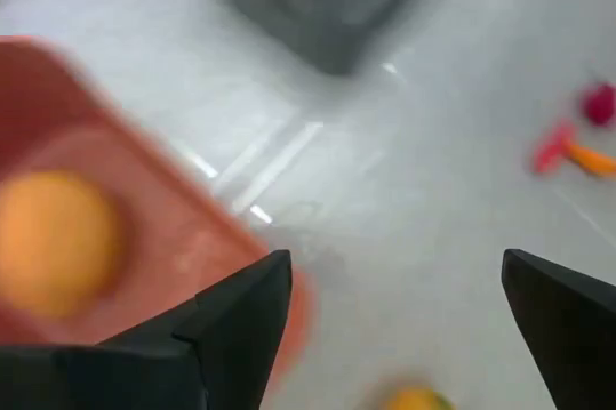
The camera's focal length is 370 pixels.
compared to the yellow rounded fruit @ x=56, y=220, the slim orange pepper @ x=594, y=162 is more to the right in this shot.
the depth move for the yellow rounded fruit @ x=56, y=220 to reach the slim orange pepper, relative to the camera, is farther
